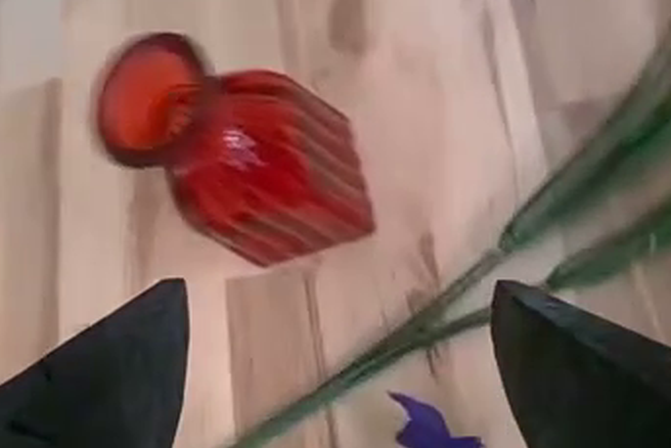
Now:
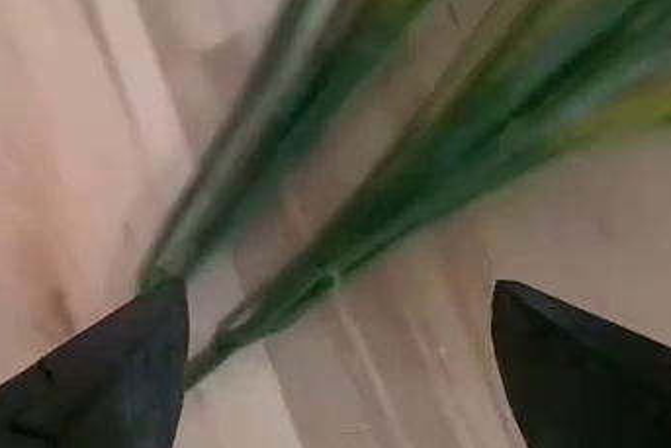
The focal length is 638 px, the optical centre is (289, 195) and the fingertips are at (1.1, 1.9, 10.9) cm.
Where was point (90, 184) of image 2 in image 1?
[468, 174]
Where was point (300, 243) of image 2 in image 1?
[615, 229]
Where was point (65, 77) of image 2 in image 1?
[466, 106]
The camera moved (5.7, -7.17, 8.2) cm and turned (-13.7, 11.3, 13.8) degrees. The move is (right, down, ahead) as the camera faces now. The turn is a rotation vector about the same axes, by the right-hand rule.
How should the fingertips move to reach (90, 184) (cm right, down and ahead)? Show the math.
Match in image 1: (468, 174)
Lens distortion: small
Corrected for the turn = (468, 174) rotated by (13.7, -11.3, -13.8) degrees = (314, -7)
Shift in x = 314 - 90 = 224 px
Pixels from centre = 314 - 289 = 25 px
Depth = (focal length * move right - pixels from centre * move ahead) / shift = (638 * 5.7 - 25 * 8.2) / 224 = (3636.6 - 205) / 224 = 3431.6 / 224 = 15.3 cm
Right of the camera = (x - centre x) * depth / focal length = (90 - 289) * 15.3 / 638 = -4.8 cm
Down from the camera = (y - centre y) * depth / focal length = (184 - 195) * 15.3 / 638 = -0.3 cm
From the fingertips = (right, down, depth) - fingertips = (-4.8, -0.3, 15.3) - (1.1, 1.9, 10.9) = (-5.9, -2.2, 4.4) cm
Would the fingertips close on that exact spot? no
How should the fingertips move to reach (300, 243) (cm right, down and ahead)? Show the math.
Match in image 1: (615, 229)
Lens distortion: small
Corrected for the turn = (615, 229) rotated by (13.7, -11.3, -13.8) degrees = (457, 18)
Shift in y = 18 - 243 = -225 px
Pixels from centre = 18 - 195 = -177 px
Depth = (focal length * move down - pixels from centre * move ahead) / shift = (638 * (-7.17) - (-177) * 8.2) / (-225) = (-4574.46 - (-1451.4)) / (-225) = -3123.06 / (-225) = 13.9 cm
Right of the camera = (x - centre x) * depth / focal length = (300 - 289) * 13.9 / 638 = 0.2 cm
Down from the camera = (y - centre y) * depth / focal length = (243 - 195) * 13.9 / 638 = 1.0 cm
From the fingertips = (right, down, depth) - fingertips = (0.2, 1.0, 13.9) - (1.1, 1.9, 10.9) = (-0.9, -0.9, 3.0) cm
Would the fingertips close on that exact spot? no
